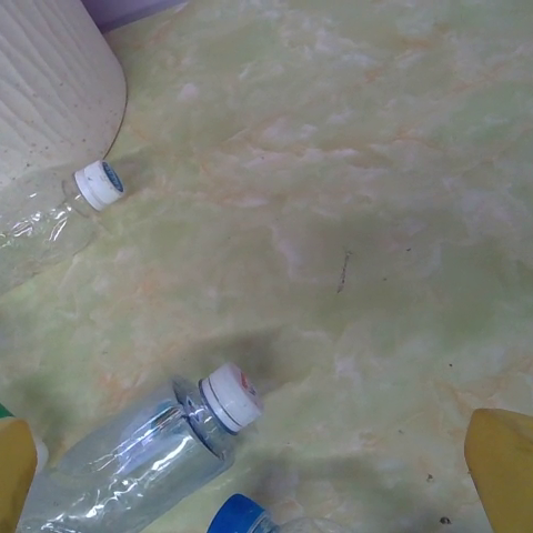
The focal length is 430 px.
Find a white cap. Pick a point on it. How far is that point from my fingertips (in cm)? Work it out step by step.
Where the fingertips would meet: pixel (248, 436), depth ≈ 9.3 cm
White cap: pixel (229, 391), depth ≈ 21.1 cm
Forward = object depth - fingertip depth = 21.1 - 9.3 = 11.8 cm
Right of the fingertips ≈ -0.7 cm
Down from the fingertips ≈ 2.4 cm
Total distance = √(forward² + right² + down²) = √(11.8² + (-0.7)² + 2.4²) = 12.1 cm
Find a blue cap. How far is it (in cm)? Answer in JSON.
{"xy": [239, 513], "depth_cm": 19.6}
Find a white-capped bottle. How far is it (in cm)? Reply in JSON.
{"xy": [39, 221], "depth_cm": 28.8}
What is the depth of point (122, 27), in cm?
42.7
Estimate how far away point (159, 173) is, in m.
0.337
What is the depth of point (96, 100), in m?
0.337
